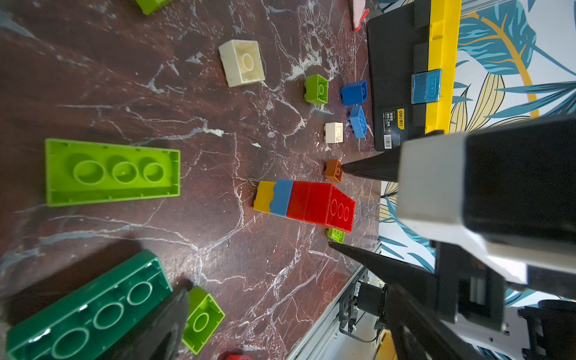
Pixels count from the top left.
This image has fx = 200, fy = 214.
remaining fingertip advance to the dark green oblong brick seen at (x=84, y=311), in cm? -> 0.6
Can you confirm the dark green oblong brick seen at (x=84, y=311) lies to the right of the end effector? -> No
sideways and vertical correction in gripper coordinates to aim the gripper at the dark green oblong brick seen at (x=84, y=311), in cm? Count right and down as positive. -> -11.2, 2.2
